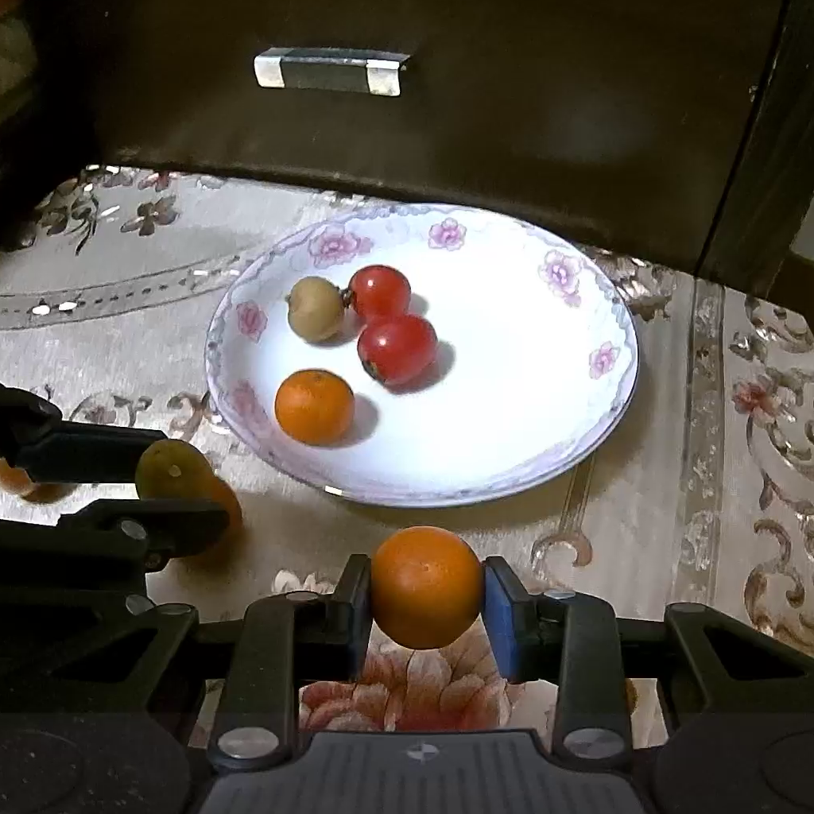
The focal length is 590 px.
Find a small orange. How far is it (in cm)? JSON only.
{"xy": [313, 406], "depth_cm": 21.7}
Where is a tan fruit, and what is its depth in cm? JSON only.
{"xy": [315, 307], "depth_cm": 25.4}
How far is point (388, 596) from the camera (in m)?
0.125
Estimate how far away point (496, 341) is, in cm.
27.1
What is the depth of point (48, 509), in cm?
21.8
